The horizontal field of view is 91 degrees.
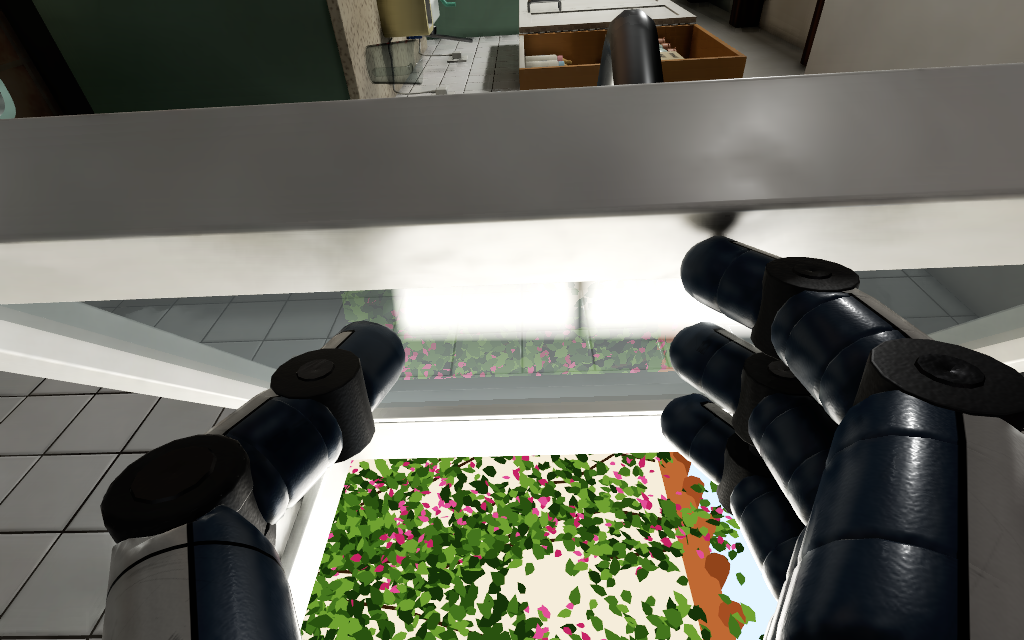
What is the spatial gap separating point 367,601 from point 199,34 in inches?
63.60

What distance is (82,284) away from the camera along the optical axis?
14.4 cm

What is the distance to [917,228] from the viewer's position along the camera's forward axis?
121mm

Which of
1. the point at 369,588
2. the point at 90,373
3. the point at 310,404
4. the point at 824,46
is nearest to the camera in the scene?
the point at 310,404

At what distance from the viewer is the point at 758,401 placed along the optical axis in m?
0.106

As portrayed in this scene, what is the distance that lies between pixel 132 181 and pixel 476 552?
5.146 ft

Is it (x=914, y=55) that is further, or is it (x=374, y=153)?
(x=914, y=55)

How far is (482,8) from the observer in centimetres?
247.3

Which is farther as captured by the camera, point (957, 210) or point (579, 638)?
point (579, 638)

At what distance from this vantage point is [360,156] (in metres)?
0.117

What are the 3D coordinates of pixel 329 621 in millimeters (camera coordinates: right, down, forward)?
(-476, 787, 1324)

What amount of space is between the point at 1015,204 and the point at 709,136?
0.220 feet

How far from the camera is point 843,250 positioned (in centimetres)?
13.3

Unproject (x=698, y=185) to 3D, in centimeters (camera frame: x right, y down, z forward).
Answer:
(4.1, -2.9, 11.1)

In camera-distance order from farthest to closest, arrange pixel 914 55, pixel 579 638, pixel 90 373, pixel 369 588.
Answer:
pixel 369 588, pixel 579 638, pixel 914 55, pixel 90 373

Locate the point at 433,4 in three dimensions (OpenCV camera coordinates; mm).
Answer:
(-328, -1319, 2120)

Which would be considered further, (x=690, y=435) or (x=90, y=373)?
(x=90, y=373)

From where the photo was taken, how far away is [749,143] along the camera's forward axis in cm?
11.3

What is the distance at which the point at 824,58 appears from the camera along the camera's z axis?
1091 millimetres

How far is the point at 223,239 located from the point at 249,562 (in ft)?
0.247

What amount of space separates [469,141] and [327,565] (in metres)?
1.709

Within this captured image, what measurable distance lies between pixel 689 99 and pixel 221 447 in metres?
0.121

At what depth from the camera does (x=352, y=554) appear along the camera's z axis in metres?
1.529
